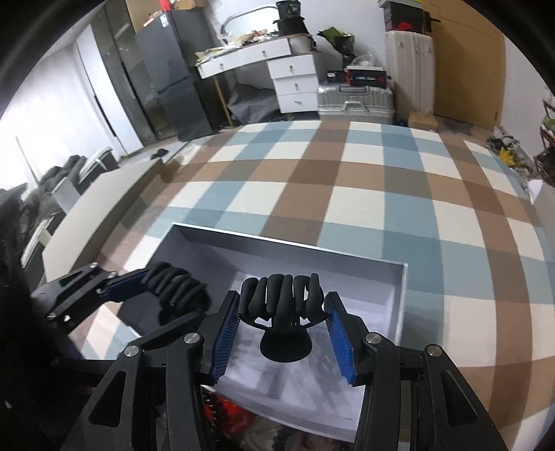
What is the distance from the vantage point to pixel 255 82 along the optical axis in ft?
5.429

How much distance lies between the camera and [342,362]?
0.247ft

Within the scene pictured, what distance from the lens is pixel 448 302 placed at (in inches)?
5.43

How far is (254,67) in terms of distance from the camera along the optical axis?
152.4 centimetres

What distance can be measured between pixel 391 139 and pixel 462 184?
0.152 m

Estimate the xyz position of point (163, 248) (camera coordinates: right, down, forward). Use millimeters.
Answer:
(-105, 6, 165)

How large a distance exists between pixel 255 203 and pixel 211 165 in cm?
17.1

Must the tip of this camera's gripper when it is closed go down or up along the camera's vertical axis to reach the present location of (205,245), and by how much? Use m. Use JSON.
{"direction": "up", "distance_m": 0.033}

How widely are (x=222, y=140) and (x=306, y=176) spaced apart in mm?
274

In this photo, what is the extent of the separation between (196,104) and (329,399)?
2.111 meters

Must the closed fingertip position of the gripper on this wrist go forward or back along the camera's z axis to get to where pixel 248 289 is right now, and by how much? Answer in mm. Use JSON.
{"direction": "back", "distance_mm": 18}

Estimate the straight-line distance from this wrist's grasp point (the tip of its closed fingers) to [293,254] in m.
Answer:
0.030

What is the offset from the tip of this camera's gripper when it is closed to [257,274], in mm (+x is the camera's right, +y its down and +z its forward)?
(-24, -8, 53)

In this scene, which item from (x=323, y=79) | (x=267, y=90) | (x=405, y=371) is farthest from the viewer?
(x=267, y=90)

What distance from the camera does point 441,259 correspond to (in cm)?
16.4

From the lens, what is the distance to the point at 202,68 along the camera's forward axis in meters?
1.254

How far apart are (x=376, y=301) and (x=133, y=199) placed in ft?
1.332

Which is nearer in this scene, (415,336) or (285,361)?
(285,361)

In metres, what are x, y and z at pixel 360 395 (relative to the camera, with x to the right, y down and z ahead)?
(0.053, 0.108, 0.114)

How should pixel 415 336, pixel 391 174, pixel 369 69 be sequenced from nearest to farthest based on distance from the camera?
pixel 415 336 < pixel 391 174 < pixel 369 69

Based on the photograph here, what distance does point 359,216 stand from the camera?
0.218 metres

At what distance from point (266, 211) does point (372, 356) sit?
0.206m

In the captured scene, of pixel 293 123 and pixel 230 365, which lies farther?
pixel 293 123

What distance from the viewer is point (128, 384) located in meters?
0.044

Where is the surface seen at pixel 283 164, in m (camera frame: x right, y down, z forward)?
(-0.001, -0.117, 0.312)

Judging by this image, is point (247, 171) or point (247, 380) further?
point (247, 171)

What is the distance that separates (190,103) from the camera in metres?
1.518
